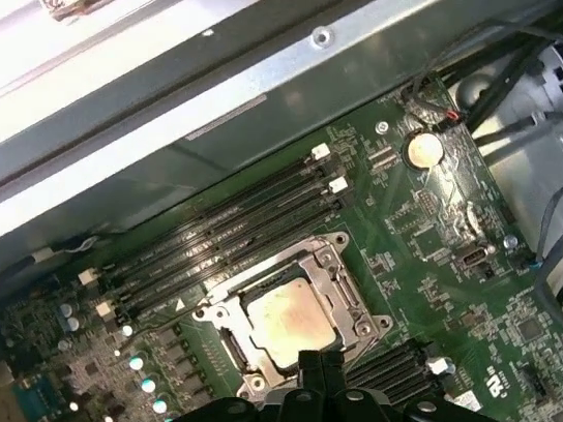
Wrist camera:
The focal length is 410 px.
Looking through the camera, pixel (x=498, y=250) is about 0.24 m away.
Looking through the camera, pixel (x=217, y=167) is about 0.21 m away.
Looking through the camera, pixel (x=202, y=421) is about 0.10 m away.
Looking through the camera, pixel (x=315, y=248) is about 0.24 m away.
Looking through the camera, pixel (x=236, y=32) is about 0.09 m away.
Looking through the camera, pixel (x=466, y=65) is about 0.25 m away.
